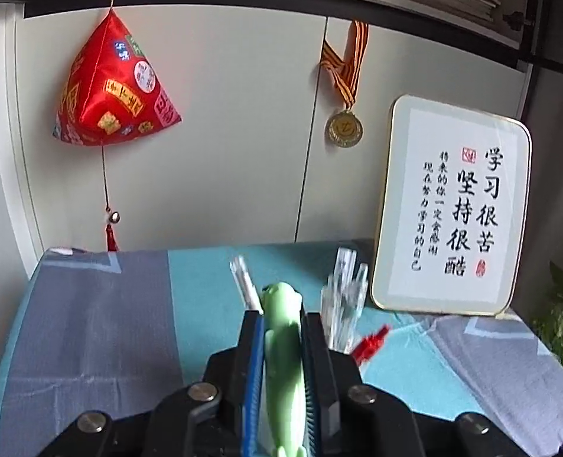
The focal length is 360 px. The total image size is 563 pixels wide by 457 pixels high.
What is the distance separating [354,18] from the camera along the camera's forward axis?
551mm

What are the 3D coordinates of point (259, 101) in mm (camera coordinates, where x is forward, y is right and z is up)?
(578, -37, 211)

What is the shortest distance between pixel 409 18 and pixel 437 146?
0.375 metres

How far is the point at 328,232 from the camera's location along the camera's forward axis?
2.468ft

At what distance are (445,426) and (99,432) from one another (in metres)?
0.078

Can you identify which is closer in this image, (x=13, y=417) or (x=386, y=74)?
(x=13, y=417)

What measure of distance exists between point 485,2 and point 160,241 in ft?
3.072

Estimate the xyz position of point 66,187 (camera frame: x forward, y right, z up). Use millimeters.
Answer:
(561, -382, 73)

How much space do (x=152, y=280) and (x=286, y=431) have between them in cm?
31.8

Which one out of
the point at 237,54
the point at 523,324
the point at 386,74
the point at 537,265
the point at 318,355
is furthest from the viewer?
the point at 537,265

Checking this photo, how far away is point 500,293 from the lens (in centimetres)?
38.3

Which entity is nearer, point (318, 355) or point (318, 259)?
point (318, 355)

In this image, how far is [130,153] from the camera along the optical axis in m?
0.564

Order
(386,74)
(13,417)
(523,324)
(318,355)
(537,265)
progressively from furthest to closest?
(537,265) > (386,74) > (523,324) > (13,417) > (318,355)

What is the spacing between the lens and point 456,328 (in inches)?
14.32

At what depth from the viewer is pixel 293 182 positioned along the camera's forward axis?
674 mm

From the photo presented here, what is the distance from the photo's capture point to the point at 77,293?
1.145 ft

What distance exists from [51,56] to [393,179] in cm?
53.6

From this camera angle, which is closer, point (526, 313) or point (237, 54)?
point (237, 54)

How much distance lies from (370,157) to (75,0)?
609 mm

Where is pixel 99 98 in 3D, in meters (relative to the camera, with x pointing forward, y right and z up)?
(0.373, -0.217, 0.155)

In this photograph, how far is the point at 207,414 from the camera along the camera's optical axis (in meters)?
0.074

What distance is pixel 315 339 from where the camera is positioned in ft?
0.338
